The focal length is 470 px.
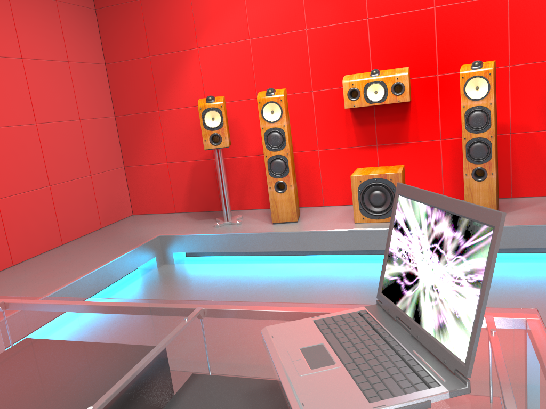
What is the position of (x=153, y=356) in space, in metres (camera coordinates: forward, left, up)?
(0.98, 0.25, -0.32)

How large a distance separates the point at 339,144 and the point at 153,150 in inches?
71.8

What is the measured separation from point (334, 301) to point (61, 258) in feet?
6.80

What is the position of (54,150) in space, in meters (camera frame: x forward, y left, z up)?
(3.89, 1.80, 0.45)

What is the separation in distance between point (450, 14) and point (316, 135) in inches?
53.9

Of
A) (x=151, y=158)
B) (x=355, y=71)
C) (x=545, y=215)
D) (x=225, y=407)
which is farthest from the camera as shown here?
(x=151, y=158)

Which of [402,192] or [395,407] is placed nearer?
[395,407]

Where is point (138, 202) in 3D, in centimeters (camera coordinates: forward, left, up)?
(479, 136, 2)

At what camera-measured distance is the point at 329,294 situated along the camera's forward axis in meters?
2.90

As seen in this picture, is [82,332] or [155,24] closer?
[82,332]

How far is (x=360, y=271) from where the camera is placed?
3226 mm

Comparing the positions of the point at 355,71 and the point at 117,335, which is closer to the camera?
the point at 117,335

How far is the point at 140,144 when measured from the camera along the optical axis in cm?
463

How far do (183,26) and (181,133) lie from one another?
0.95m

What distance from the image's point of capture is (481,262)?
723mm

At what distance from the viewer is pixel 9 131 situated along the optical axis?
3486mm

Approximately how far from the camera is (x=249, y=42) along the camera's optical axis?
4.06 meters

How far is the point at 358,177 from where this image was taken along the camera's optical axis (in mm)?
3413

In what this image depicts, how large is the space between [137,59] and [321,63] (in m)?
1.76

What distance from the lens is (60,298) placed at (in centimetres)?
139

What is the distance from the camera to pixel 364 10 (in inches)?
146

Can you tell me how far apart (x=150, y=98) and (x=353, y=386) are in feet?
13.6

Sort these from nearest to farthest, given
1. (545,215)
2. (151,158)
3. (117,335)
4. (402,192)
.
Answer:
(402,192) < (117,335) < (545,215) < (151,158)
